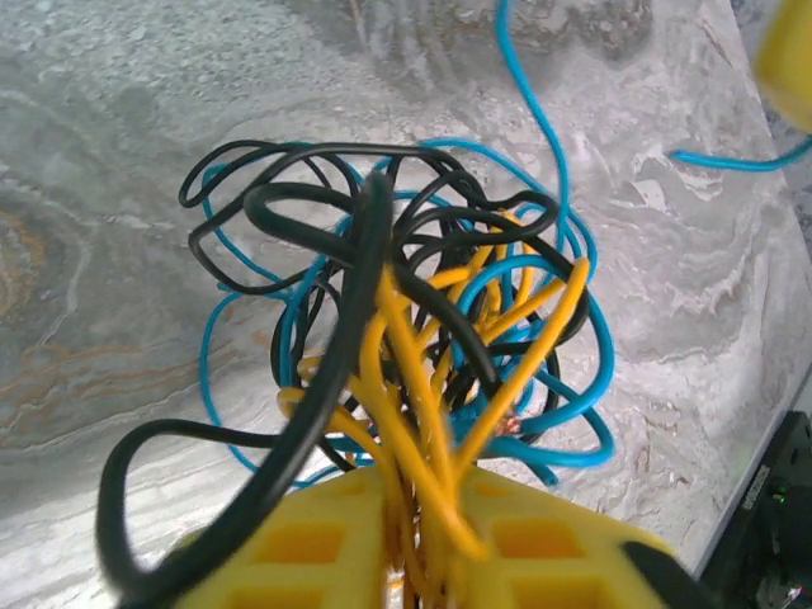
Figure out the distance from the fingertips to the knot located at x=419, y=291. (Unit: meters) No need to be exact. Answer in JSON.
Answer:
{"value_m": 0.04}
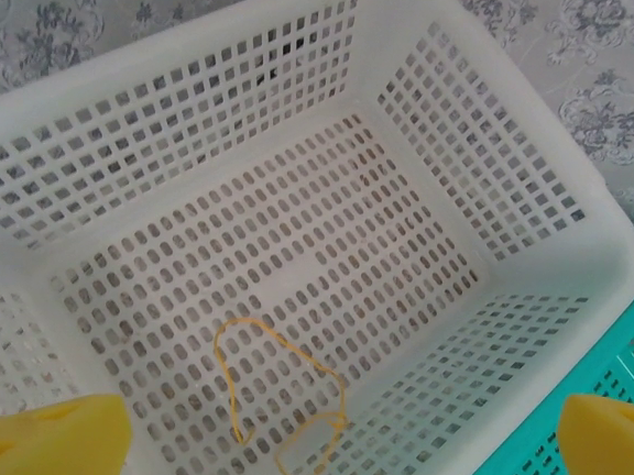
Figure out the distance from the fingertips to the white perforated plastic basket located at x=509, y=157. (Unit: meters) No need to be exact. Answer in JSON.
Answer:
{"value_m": 0.25}
